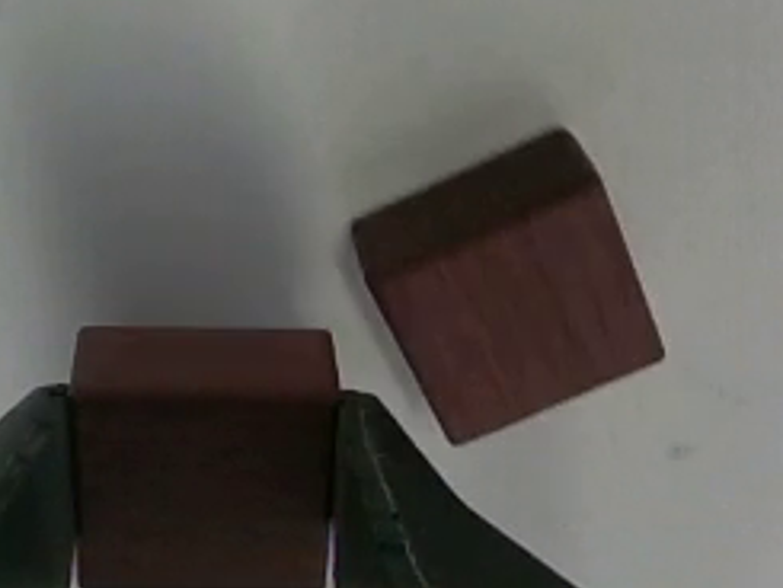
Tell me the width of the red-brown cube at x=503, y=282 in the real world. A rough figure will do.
3 cm

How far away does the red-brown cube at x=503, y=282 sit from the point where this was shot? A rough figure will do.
15 cm

